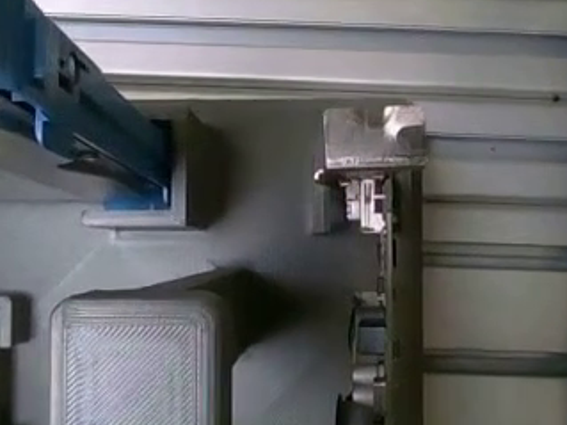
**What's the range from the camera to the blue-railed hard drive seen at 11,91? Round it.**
Looks like 11 cm.

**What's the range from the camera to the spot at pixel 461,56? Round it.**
Looks like 26 cm.

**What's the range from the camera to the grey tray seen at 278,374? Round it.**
Looks like 25 cm.

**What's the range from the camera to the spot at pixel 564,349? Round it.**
Looks like 25 cm.

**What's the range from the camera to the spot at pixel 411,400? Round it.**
Looks like 24 cm.

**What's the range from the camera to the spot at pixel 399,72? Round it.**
Looks like 26 cm.

